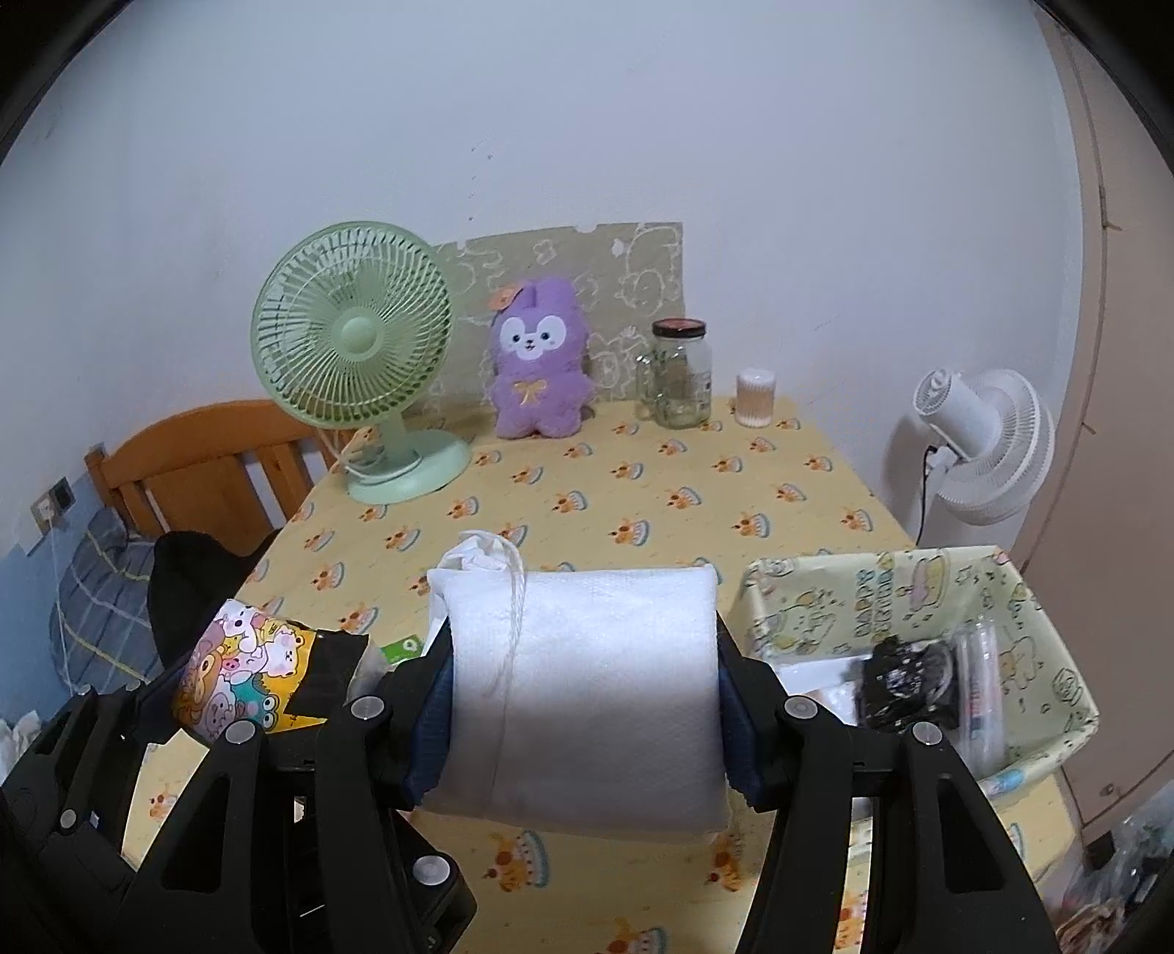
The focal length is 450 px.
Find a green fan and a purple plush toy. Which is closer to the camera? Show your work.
Green fan: at (352, 316), depth: about 35.4 cm
Purple plush toy: at (540, 389), depth: about 57.4 cm
Compare the depths: 35.4 < 57.4
Answer: green fan
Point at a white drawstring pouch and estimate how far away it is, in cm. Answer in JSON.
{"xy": [585, 680], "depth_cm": 9.1}
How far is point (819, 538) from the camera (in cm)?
38.5
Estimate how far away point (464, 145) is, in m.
0.474
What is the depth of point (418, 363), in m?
0.432
